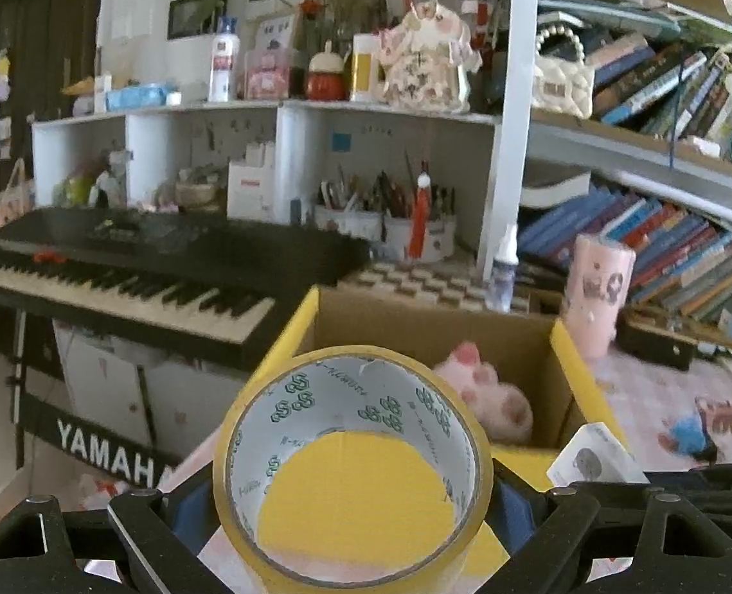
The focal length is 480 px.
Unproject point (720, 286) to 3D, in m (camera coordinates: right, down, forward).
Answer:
(0.631, -0.038, 0.690)

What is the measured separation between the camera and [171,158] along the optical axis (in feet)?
3.598

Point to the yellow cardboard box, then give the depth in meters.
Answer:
(580, 368), 0.349 meters

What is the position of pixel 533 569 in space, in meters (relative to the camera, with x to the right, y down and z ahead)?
(0.026, 0.041, 0.062)

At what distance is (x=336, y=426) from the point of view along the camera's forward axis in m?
0.165

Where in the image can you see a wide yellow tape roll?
(252, 525)

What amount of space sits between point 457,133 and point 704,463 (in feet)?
2.562

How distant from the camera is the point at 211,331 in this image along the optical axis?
58.4 cm

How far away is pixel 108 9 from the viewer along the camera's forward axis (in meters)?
1.103

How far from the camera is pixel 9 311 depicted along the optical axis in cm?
168.2

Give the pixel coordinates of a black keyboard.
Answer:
(130, 275)

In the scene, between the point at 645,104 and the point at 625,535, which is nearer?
the point at 625,535

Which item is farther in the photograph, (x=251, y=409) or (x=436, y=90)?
(x=436, y=90)

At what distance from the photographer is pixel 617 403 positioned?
513 mm

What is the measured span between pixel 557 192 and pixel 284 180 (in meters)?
0.491

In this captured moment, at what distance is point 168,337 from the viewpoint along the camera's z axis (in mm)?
591

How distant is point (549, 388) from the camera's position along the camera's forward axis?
1.335 feet

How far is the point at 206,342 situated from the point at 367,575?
14.91 inches

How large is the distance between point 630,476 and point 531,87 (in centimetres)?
63.0

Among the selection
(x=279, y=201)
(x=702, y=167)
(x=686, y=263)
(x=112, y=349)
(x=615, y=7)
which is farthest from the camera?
(x=112, y=349)
